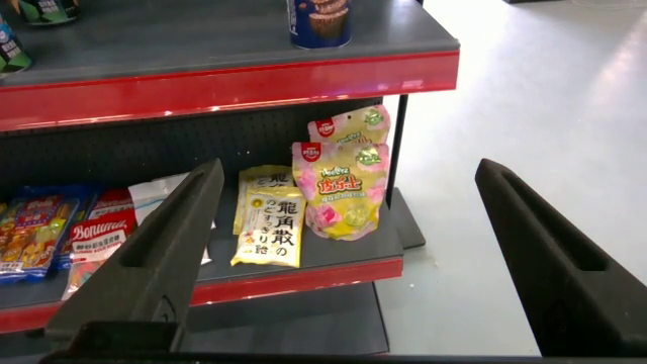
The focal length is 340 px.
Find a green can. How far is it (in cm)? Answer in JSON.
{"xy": [16, 61], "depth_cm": 32.7}
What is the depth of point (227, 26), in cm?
40.9
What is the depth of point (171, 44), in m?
0.369
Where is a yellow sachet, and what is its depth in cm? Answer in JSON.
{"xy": [275, 203], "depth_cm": 72.8}
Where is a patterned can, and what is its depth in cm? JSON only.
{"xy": [319, 16], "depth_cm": 32.2}
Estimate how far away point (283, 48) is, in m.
0.352
